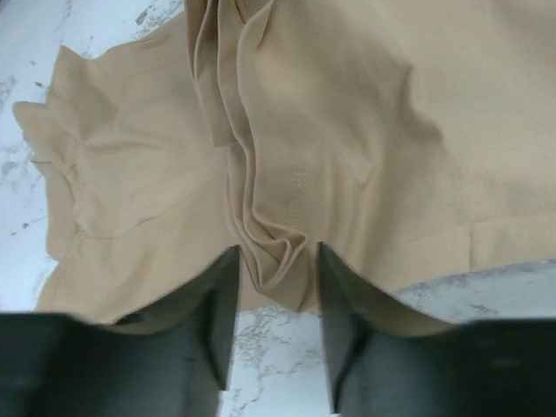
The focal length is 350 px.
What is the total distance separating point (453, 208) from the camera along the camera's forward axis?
0.19 meters

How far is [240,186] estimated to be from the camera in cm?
21.0

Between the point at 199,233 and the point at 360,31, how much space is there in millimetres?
171

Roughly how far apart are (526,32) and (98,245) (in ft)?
1.10

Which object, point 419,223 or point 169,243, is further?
point 169,243

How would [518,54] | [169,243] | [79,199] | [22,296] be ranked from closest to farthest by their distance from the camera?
[518,54]
[169,243]
[79,199]
[22,296]

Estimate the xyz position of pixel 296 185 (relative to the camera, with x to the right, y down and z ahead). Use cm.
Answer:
(1.1, -1.3, 19.2)

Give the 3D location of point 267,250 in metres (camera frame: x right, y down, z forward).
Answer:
(-0.006, 0.023, 0.192)

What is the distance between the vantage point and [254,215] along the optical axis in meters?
0.19

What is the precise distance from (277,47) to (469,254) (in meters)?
0.16

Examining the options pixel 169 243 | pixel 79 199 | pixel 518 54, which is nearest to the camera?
pixel 518 54

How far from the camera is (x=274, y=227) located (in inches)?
7.45

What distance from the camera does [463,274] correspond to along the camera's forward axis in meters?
0.20

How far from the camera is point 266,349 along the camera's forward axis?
256 mm

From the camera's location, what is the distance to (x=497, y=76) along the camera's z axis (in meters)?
0.18

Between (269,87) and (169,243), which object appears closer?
(269,87)

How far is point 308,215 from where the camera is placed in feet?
0.64

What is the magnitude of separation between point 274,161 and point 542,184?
14.3 centimetres

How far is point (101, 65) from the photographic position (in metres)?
0.29

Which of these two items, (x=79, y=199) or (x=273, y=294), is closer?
(x=273, y=294)

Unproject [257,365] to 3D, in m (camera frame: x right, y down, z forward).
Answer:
(-0.016, 0.119, 0.260)

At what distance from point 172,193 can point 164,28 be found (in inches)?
5.13
